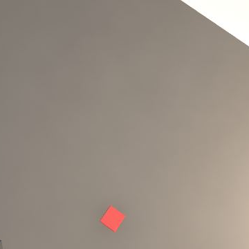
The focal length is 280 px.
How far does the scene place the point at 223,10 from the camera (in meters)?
1.45

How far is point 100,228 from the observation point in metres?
0.35

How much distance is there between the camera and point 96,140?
1.237ft

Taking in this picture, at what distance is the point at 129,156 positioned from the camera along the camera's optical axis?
375 mm

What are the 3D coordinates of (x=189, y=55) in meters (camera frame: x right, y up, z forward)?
(0.100, 0.106, 0.425)

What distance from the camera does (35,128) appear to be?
0.38 meters

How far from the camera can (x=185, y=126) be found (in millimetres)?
393

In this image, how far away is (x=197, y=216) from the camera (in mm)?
360

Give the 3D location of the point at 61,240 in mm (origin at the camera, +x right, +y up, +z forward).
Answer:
(-74, -138, 341)

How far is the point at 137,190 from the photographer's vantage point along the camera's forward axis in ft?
1.19

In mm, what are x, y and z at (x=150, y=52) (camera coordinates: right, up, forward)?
(39, 109, 421)

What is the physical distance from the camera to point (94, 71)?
40.4 cm
